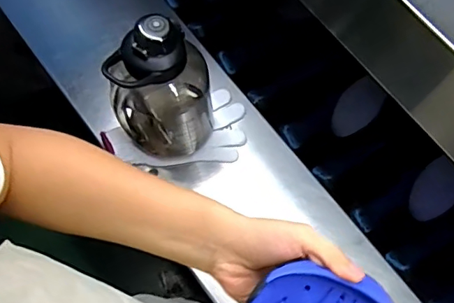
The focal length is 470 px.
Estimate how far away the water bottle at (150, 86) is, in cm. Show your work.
Endpoints: (157, 13), (157, 157)
Real span: about 19.9 cm
Span in pixels = 157 - 13 = 144 px
Depth = focal length * real span / span in pixels = 470 * 19.9 / 144 = 65.0 cm
